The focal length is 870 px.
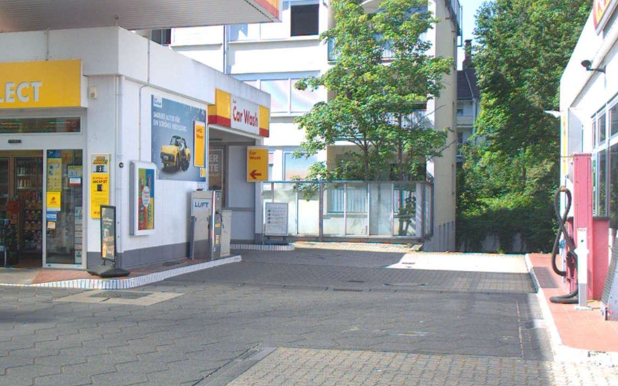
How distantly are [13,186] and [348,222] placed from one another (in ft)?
50.3

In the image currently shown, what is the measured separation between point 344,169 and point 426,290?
16250mm

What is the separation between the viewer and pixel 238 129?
22198 mm

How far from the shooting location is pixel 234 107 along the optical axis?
21694mm

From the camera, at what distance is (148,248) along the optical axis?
17.0m

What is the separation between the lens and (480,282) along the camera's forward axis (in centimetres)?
1664

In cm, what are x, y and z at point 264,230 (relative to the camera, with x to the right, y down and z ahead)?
(-127, 102, 2489)

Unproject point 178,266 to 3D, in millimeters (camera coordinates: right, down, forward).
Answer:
(-2539, 1348, 16698)

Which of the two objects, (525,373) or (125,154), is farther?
(125,154)

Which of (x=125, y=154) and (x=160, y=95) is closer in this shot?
(x=125, y=154)

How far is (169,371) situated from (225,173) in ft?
58.6

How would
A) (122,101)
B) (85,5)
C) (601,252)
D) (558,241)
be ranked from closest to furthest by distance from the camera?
(601,252) < (558,241) < (122,101) < (85,5)

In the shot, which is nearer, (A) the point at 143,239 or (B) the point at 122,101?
(B) the point at 122,101

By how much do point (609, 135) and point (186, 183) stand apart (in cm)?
901

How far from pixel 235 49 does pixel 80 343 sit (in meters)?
26.0

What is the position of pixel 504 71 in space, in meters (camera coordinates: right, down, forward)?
(9.27, -5.52, 42.22)

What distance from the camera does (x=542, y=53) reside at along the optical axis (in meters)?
39.6

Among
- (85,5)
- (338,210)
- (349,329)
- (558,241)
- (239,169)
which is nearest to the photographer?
(349,329)

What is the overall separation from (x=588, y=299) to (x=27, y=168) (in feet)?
45.5

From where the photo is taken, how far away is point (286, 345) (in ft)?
29.7

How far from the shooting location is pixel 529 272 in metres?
19.0

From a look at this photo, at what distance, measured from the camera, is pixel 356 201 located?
29993 millimetres

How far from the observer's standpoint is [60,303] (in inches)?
472
